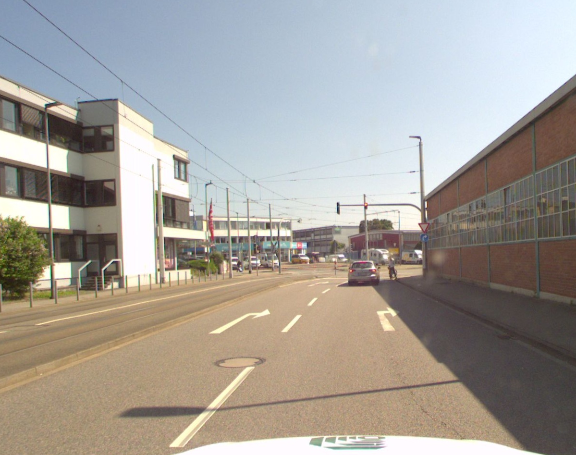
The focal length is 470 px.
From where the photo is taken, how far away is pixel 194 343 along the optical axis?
906 cm

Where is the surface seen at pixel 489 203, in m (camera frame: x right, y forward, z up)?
(8.03, 17.68, 0.92)

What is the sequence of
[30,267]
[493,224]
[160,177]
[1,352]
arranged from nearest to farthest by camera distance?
[1,352] → [493,224] → [30,267] → [160,177]

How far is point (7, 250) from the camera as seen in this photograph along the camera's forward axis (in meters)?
21.2

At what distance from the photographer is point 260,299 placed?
1945 centimetres

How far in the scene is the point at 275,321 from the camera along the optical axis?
12.0m

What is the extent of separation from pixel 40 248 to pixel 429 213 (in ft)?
76.0

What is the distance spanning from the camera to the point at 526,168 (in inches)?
550

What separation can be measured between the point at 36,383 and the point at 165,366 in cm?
161

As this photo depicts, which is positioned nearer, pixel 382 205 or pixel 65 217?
pixel 65 217

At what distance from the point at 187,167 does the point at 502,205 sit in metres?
32.7

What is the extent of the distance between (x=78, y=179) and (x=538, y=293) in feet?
91.9

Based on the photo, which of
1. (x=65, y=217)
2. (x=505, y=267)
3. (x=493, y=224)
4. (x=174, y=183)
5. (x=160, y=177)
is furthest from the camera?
(x=174, y=183)

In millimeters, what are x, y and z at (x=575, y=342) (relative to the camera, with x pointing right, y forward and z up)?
(4579, 6813, -1795)

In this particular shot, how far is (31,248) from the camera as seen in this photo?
22.0 meters

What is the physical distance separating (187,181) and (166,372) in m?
38.4

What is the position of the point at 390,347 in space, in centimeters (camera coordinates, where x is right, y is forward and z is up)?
(183, 790, -207)

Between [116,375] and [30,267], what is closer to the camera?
[116,375]

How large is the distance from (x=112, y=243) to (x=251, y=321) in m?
21.9

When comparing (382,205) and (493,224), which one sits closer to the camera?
(493,224)

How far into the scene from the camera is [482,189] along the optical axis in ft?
61.8

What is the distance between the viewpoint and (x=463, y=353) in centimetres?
707

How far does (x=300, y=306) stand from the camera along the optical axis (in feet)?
50.7
